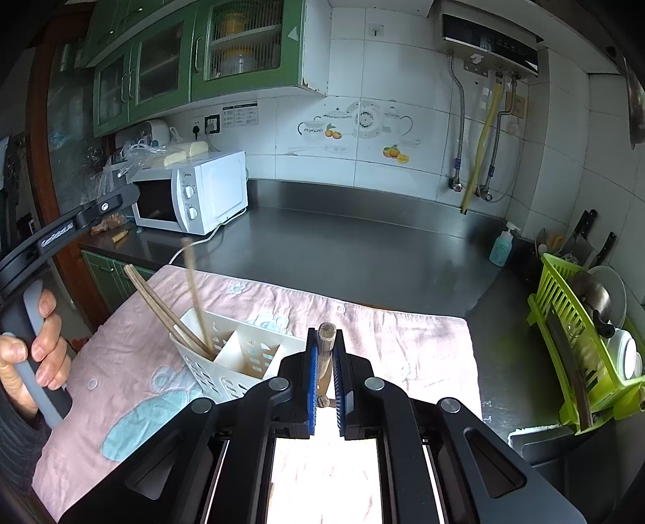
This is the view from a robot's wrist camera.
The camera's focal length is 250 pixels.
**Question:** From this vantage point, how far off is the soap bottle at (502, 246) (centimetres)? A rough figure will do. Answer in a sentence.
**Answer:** The estimated depth of the soap bottle at (502, 246) from the camera is 70 centimeters.

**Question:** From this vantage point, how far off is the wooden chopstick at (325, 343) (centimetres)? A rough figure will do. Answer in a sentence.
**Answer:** The estimated depth of the wooden chopstick at (325, 343) from the camera is 11 centimeters.

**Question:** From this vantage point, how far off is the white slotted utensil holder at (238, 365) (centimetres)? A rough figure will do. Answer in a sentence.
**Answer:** The estimated depth of the white slotted utensil holder at (238, 365) from the camera is 29 centimeters.

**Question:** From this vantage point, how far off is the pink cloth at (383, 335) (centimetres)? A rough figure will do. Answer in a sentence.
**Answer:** The estimated depth of the pink cloth at (383, 335) from the camera is 46 centimeters.

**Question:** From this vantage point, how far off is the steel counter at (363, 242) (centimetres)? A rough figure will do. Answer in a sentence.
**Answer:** The estimated depth of the steel counter at (363, 242) from the camera is 80 centimeters.

